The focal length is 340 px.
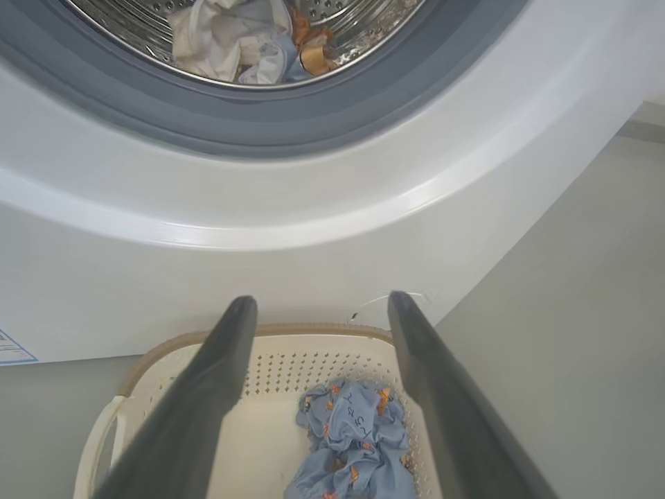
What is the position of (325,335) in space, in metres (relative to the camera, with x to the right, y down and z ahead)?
(-0.007, 0.088, 0.347)

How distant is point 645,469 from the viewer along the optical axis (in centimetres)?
44.3

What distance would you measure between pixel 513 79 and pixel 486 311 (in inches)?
16.72

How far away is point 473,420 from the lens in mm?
63

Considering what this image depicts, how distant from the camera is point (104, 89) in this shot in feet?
0.591

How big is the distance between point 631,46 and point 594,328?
559 millimetres

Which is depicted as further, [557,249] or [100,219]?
[557,249]

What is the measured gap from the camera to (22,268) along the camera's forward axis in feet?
0.794

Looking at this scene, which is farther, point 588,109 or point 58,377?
point 58,377

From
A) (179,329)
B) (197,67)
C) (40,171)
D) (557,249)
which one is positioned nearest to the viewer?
(40,171)

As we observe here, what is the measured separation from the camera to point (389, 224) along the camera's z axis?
299mm

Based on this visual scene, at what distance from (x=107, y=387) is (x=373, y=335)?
11.81 inches

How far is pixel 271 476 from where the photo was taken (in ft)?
1.157

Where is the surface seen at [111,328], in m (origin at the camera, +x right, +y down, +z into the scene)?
(-0.221, 0.079, 0.332)

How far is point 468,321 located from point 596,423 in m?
0.222

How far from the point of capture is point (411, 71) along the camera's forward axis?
224 mm

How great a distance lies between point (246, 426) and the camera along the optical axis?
381 mm

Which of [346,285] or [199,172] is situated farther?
[346,285]

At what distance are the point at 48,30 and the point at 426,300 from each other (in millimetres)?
426

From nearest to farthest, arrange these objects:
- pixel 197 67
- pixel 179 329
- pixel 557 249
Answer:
pixel 197 67 < pixel 179 329 < pixel 557 249

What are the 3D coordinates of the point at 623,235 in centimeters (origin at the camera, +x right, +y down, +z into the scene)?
(71.8, -3.3, 80.9)

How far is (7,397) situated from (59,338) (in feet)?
0.334

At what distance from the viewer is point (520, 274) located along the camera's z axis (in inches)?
25.46
